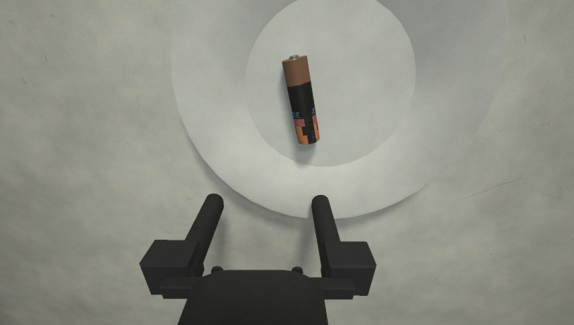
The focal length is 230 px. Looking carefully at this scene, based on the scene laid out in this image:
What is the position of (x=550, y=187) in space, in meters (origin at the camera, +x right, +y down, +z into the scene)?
(0.196, 0.018, 0.171)

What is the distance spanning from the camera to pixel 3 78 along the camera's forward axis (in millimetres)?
151

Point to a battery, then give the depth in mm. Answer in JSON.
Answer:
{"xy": [301, 99], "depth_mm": 131}

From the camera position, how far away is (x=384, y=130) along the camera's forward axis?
152 millimetres

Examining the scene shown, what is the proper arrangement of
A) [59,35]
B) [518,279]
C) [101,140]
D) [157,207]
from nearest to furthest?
[59,35] < [101,140] < [157,207] < [518,279]

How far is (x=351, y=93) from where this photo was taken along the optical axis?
14.2 centimetres

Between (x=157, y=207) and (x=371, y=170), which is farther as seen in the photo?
(x=157, y=207)

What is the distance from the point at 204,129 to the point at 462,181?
0.619 feet

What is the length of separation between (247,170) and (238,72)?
0.212ft

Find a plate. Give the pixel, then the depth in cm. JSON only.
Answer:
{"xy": [365, 89], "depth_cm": 14.1}

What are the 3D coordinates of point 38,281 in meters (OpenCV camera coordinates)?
(-0.272, 0.130, 0.253)

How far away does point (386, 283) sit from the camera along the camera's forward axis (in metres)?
0.230

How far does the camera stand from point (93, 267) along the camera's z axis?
0.238 meters

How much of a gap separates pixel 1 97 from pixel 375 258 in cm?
31.2

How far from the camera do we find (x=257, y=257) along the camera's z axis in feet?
0.724

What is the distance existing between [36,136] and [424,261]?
0.333 m

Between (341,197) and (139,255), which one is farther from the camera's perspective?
(139,255)

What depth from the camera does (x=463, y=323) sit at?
25.6 centimetres

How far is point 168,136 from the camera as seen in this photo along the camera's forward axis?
0.166 metres
